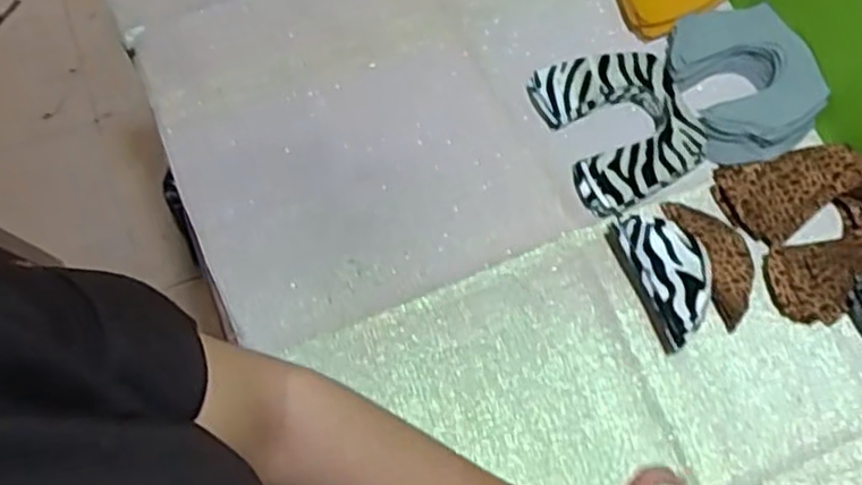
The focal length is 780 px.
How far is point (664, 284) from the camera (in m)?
0.665
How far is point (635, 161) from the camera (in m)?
0.749
